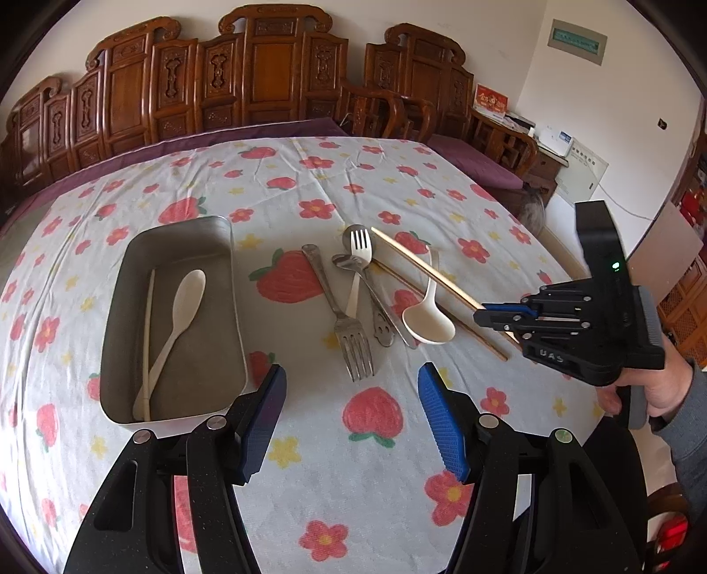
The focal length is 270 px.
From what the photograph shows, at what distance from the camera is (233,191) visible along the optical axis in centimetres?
38.4

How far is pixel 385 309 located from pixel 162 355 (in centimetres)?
22.3

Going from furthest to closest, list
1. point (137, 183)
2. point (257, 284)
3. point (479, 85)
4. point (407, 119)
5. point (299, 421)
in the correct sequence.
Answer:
point (479, 85) → point (407, 119) → point (137, 183) → point (257, 284) → point (299, 421)

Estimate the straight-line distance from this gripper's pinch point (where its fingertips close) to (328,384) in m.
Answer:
0.098

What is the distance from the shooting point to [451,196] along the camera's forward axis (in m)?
0.491

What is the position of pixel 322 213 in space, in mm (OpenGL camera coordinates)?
(-43, 125, -374)

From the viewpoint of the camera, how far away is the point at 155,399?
175 millimetres

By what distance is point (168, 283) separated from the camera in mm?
251

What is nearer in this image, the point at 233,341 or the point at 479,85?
the point at 233,341

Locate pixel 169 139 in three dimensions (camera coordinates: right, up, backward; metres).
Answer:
(-0.804, 0.705, -0.830)

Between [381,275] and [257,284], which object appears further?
[381,275]

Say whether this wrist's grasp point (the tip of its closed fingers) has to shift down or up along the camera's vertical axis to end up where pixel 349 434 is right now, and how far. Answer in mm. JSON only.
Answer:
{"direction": "down", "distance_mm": 70}

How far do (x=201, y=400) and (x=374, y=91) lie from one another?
101.9 centimetres

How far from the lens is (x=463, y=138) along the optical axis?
132.8cm

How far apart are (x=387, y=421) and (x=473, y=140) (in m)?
1.670

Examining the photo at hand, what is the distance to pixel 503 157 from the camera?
1.149m

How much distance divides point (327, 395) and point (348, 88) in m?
1.242

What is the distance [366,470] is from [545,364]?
0.156 m

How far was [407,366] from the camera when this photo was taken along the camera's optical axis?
242mm

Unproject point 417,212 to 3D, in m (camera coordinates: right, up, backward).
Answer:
(0.105, 0.144, -0.420)

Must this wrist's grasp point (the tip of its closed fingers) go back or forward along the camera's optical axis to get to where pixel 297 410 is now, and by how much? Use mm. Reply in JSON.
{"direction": "forward", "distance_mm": 70}

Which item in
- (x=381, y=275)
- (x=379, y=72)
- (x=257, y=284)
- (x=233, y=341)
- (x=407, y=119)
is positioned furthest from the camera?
(x=379, y=72)

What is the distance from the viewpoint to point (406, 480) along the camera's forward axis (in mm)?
175

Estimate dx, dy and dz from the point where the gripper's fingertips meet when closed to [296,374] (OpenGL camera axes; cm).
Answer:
(-4.7, -2.8, -9.0)

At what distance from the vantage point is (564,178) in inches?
48.67

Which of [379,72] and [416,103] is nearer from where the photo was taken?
[416,103]

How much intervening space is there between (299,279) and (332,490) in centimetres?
20.8
